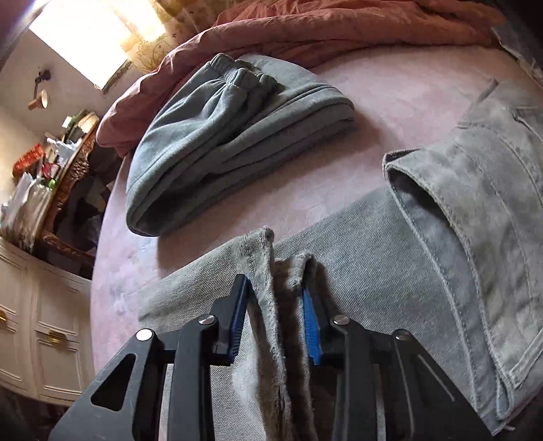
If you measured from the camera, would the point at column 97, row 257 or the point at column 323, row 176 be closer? The point at column 323, row 176 is closer.
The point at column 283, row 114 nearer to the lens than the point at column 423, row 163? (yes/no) No.
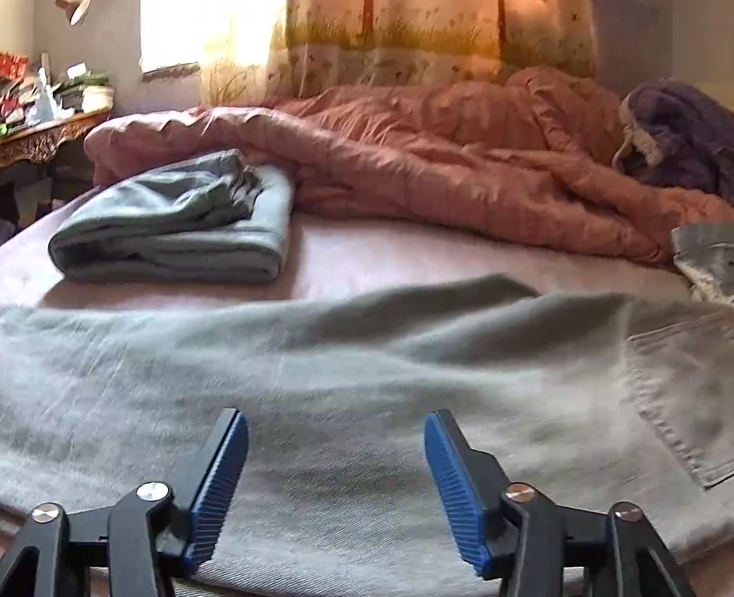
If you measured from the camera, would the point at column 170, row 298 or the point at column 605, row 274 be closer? The point at column 170, row 298 is closer.
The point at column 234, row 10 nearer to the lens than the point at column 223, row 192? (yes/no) No.
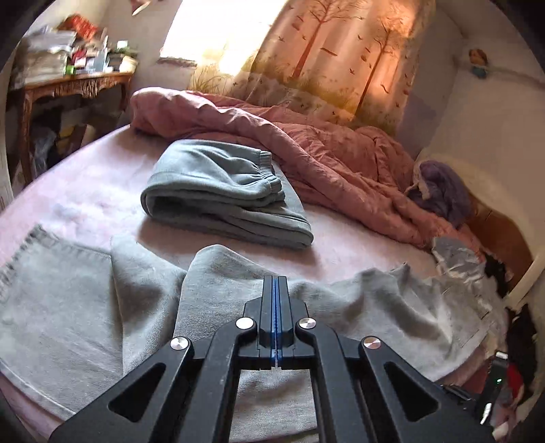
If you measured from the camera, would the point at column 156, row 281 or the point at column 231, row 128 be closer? The point at column 156, row 281 is closer.
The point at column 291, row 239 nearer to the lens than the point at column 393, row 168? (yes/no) Yes.
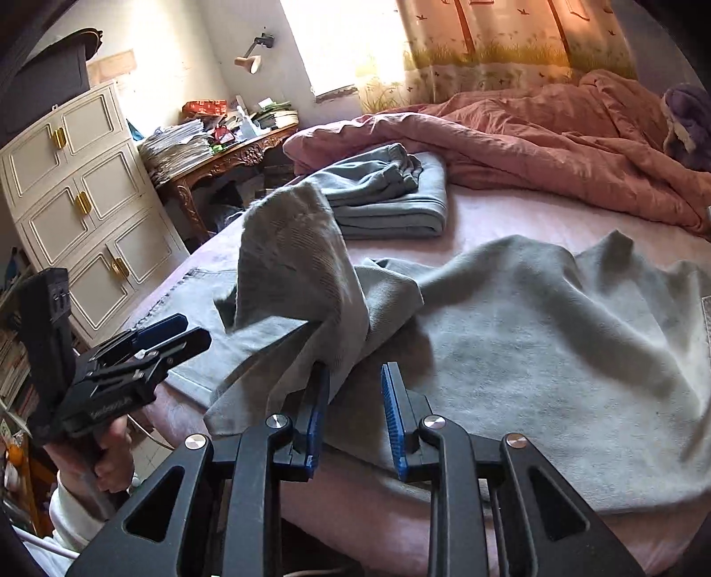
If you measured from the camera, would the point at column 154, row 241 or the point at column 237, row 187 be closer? The point at column 154, row 241 is closer.
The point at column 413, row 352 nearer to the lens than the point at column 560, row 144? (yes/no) Yes.
